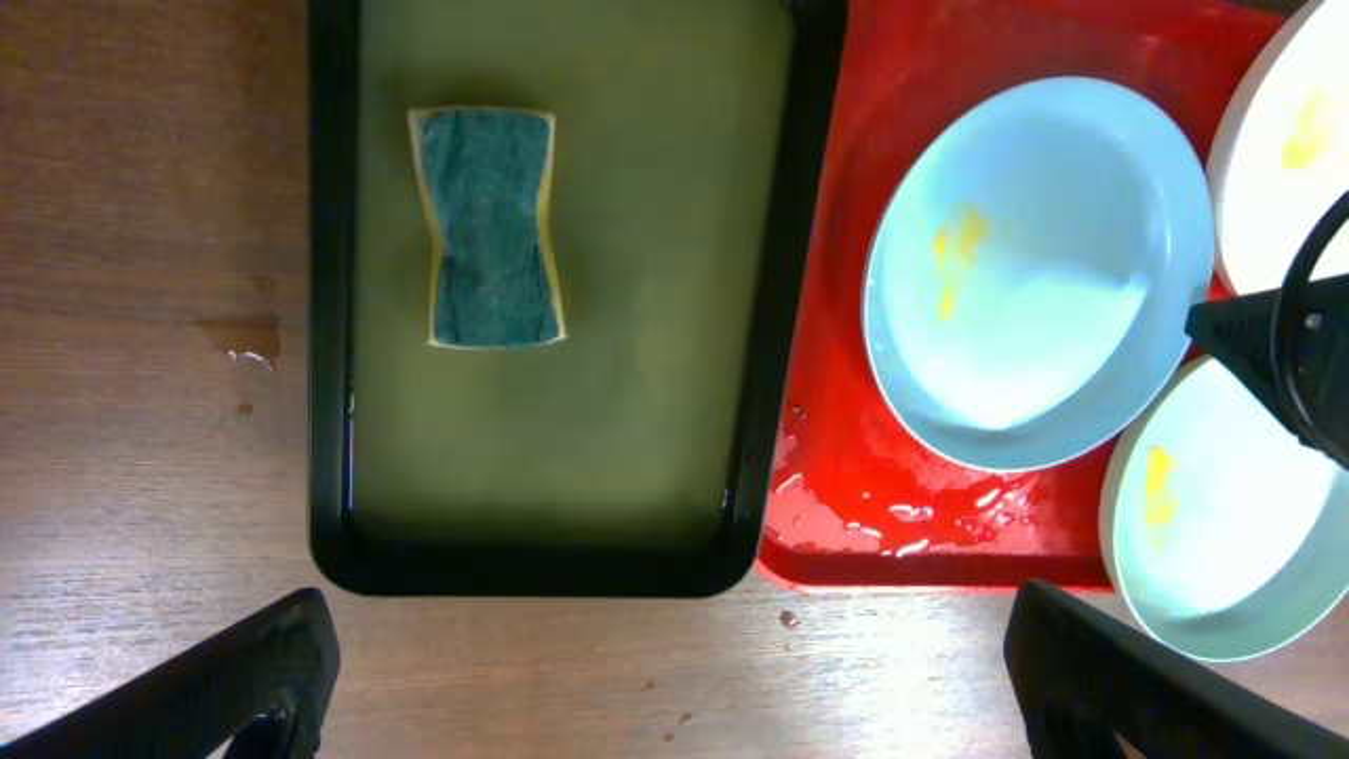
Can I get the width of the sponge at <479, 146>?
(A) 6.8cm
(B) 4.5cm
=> B
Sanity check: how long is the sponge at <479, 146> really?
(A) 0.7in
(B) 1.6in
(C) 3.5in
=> C
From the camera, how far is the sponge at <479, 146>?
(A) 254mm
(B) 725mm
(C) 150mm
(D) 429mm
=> A
